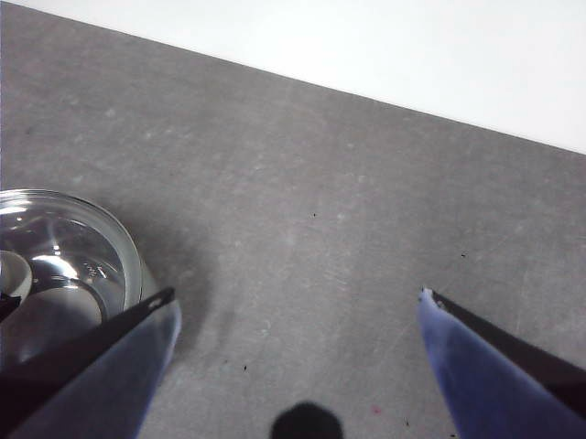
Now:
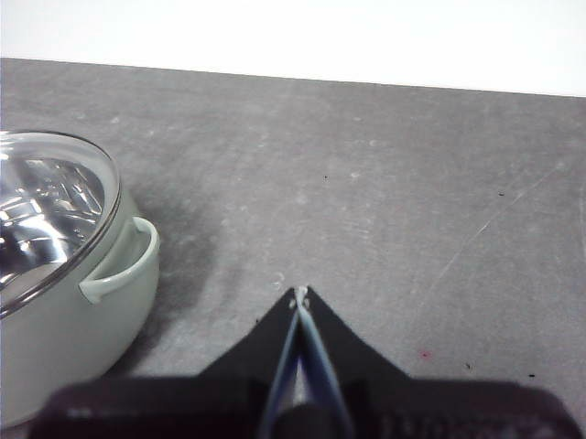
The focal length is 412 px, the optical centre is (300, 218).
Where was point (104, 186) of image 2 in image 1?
[126, 270]
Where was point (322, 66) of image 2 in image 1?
[324, 72]
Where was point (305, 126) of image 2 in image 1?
[300, 148]
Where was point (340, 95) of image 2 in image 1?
[337, 110]
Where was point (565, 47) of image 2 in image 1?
[555, 103]
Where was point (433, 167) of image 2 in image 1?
[411, 216]
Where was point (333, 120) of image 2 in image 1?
[328, 144]
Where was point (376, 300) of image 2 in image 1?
[345, 356]
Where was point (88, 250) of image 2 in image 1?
hidden
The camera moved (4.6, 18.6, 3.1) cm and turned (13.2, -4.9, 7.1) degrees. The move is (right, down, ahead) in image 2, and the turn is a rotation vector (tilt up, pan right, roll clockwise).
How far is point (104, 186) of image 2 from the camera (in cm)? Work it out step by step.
Match in image 1: (126, 270)
Lens distortion: small
Corrected for the turn = (126, 270) rotated by (-13.2, 4.9, -7.1) degrees = (171, 388)
Shift in y = 388 − 186 = 202 px
Pixels from centre = 388 − 218 = 170 px
Depth = (focal length × move down − pixels from centre × move ahead) / shift = (412 × 18.6 − 170 × 3.1) / 202 = (7663.2 − 527) / 202 = 7136.2 / 202 = 35.3 cm
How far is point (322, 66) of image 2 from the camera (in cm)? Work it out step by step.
Match in image 1: (324, 72)
Lens distortion: small
Corrected for the turn = (324, 72) rotated by (-13.2, 4.9, -7.1) degrees = (346, 168)
Shift in y = 168 − 66 = 102 px
Pixels from centre = 168 − 218 = -50 px
Depth = (focal length × move down − pixels from centre × move ahead) / shift = (412 × 18.6 − (-50) × 3.1) / 102 = (7663.2 − (-155)) / 102 = 7818.2 / 102 = 76.6 cm
